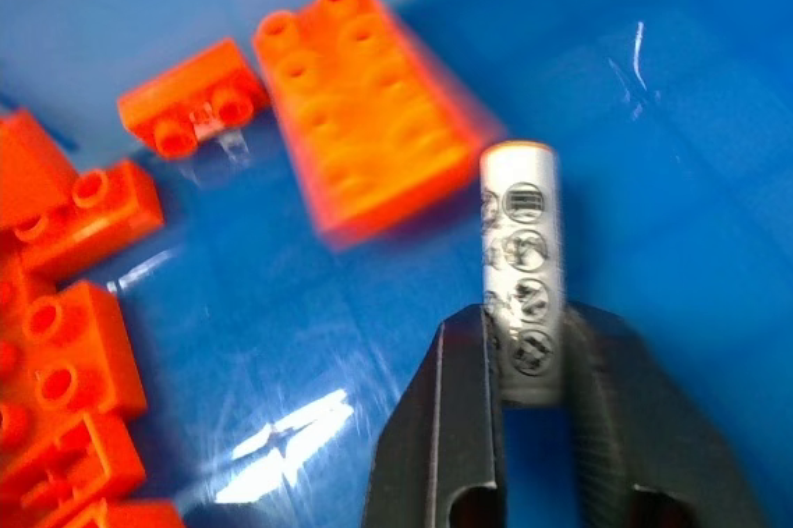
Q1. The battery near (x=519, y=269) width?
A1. 0.014 metres

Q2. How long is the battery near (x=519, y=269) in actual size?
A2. 0.046 metres

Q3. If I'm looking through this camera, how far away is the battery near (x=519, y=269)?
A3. 0.094 metres

